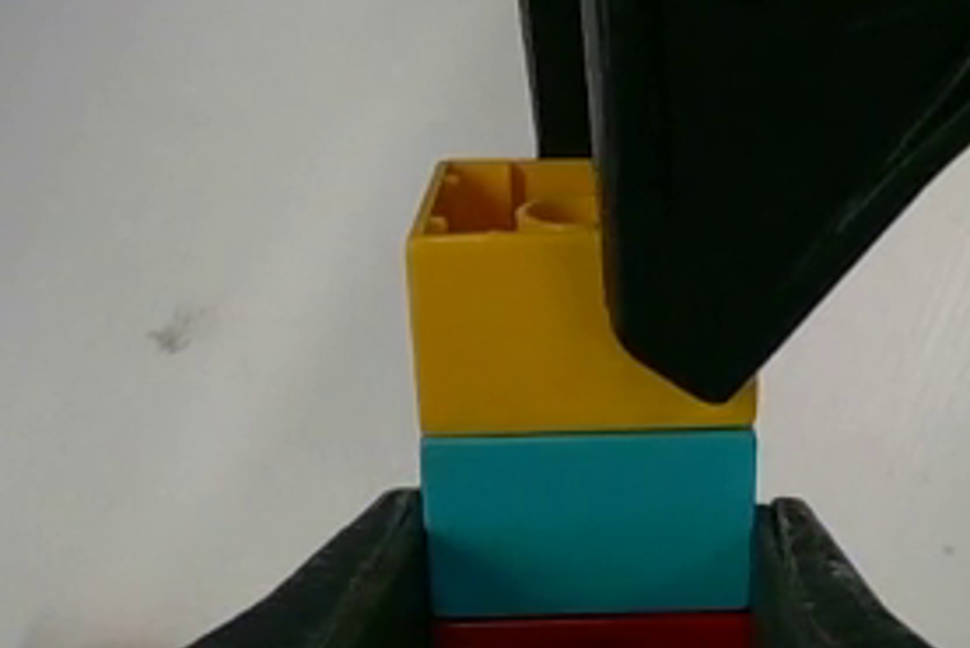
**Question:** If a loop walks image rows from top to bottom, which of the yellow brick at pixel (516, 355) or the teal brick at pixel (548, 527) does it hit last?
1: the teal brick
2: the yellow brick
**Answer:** 1: the teal brick

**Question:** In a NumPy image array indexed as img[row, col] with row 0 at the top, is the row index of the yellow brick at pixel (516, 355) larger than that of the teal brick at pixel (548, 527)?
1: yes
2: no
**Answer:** 2: no

